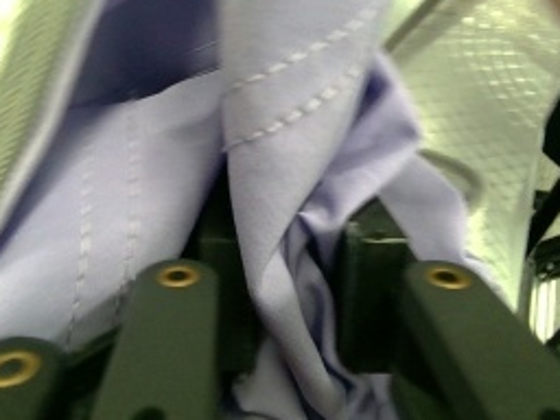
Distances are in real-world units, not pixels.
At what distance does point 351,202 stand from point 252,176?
0.79 inches

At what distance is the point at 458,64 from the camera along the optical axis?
0.224 metres

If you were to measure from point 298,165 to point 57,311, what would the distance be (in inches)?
1.84

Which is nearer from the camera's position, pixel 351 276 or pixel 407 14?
pixel 351 276

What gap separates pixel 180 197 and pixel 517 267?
161 millimetres

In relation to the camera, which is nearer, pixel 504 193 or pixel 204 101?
pixel 204 101

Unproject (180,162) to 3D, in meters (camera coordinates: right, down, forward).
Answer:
(-0.018, -0.009, 0.085)

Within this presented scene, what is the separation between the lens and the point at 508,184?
21.1cm

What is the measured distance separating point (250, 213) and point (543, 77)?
0.738ft

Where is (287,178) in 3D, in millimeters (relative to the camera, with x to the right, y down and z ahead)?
(1, -5, 79)

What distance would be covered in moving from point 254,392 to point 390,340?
0.084 ft

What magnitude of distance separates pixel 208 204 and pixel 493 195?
15.3 cm

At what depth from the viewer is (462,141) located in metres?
0.205

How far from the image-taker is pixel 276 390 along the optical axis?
0.282ft

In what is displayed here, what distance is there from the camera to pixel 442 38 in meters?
0.224

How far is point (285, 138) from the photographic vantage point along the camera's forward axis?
0.078 meters

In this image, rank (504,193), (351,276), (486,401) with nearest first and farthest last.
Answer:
(486,401) → (351,276) → (504,193)

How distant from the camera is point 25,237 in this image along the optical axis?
0.262 ft

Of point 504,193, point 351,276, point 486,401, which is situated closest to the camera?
point 486,401

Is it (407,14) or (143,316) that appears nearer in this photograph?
(143,316)

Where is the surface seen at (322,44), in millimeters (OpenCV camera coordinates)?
(7, -27, 78)

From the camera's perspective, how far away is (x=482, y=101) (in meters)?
0.222

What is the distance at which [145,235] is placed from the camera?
0.271 ft
